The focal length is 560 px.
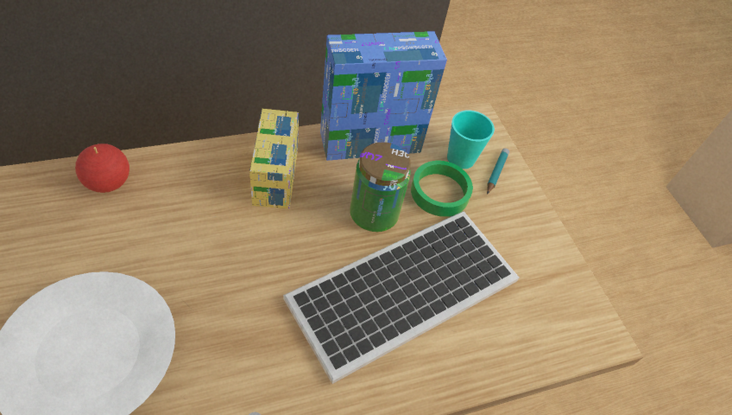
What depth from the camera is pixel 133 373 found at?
656mm

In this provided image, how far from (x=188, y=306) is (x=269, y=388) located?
0.152m

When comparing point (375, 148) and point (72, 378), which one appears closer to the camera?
point (72, 378)

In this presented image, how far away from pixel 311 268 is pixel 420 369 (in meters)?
0.199

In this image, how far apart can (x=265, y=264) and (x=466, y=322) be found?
28.2 cm

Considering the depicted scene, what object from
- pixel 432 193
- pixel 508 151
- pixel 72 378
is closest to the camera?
pixel 72 378

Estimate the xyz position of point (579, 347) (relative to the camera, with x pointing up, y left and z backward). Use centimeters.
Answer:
(-18.6, -28.4, -74.8)

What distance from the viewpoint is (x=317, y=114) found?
126.9 cm

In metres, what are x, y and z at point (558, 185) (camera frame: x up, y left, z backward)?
(0.075, -0.657, -1.920)

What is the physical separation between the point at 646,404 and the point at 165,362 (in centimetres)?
132.2

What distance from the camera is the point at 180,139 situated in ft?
3.960

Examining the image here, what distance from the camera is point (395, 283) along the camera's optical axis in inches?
29.78

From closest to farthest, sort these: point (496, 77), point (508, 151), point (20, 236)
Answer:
point (20, 236)
point (508, 151)
point (496, 77)

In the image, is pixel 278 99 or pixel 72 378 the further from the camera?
pixel 278 99

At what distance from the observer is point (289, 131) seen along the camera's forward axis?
81.5cm

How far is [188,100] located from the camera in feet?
3.710

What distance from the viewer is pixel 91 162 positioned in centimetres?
76.4

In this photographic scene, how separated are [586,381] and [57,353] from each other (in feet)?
4.273

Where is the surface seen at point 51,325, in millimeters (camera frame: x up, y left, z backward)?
(-142, 380, -680)

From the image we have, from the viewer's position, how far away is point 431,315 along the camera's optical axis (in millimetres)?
734

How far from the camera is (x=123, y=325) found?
692 millimetres

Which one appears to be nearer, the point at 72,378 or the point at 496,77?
the point at 72,378

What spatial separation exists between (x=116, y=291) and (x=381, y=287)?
33.6 cm
